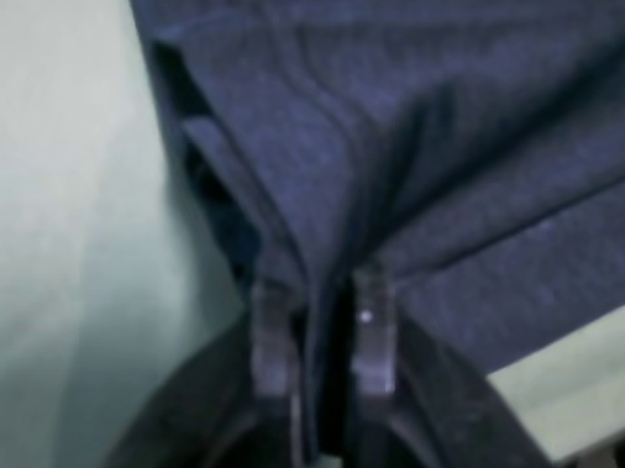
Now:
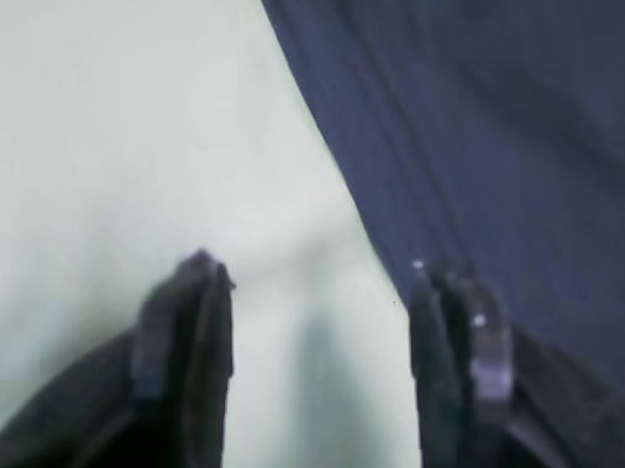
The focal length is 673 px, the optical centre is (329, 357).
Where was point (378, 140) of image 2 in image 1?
out of view
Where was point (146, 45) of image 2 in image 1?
out of view
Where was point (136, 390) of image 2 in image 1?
on the gripper
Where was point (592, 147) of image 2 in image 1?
out of view
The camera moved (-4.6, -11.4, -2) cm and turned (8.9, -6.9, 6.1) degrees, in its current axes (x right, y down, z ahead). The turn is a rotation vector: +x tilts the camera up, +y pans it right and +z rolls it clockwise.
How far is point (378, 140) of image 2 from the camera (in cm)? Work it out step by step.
Same point in image 1: out of view, so can't triangulate
Depth by eye: about 19.1 cm
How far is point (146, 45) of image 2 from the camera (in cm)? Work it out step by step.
Same point in image 1: out of view, so can't triangulate
Depth by eye: about 19.1 cm
